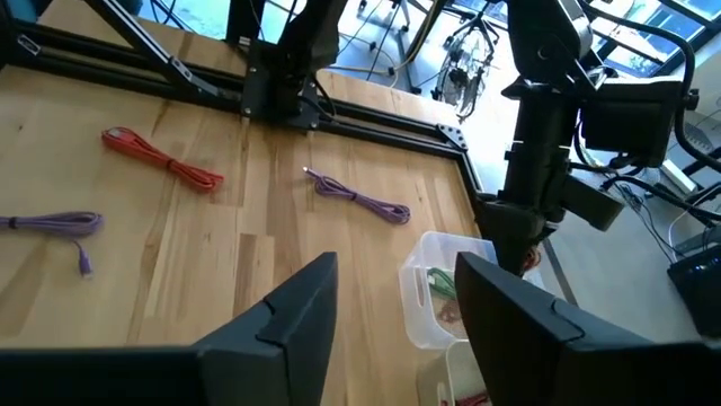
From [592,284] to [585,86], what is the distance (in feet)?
6.976

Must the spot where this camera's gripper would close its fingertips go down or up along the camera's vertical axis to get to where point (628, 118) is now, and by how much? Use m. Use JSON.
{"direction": "up", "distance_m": 0.093}

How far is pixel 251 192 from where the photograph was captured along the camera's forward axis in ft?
1.700

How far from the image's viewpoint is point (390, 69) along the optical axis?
2587 millimetres

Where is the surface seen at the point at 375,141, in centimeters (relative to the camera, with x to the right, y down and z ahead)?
(1.6, -11.7, 68.6)

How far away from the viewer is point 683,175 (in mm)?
2840

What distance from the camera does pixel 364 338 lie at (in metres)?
0.459

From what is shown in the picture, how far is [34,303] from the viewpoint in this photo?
1.144 ft

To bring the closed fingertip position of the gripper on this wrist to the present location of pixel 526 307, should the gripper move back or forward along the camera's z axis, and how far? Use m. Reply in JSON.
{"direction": "back", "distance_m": 0.039}

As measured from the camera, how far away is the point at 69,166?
0.437m

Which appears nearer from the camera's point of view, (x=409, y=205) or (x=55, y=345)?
(x=55, y=345)

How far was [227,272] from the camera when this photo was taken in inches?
17.31

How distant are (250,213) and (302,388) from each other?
45.5cm

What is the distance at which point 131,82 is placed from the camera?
1.744ft

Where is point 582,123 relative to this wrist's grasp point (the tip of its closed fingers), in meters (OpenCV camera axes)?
(0.195, -0.095, 0.235)

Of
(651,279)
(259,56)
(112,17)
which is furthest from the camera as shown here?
(651,279)

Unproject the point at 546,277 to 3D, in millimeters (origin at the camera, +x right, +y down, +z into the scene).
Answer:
(968, 398, 1951)

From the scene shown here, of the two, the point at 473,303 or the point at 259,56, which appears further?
the point at 259,56

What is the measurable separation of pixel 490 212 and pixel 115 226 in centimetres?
41.7

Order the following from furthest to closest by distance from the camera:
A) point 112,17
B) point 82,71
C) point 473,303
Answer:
1. point 82,71
2. point 112,17
3. point 473,303

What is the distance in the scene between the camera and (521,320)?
6.9 centimetres

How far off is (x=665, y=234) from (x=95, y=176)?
11.185 ft

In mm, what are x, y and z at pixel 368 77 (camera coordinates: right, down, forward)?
(13, -843, 2425)

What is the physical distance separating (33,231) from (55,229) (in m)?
0.021

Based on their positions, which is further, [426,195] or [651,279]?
[651,279]

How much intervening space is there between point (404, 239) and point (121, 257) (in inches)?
14.91

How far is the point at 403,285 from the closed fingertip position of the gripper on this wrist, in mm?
428
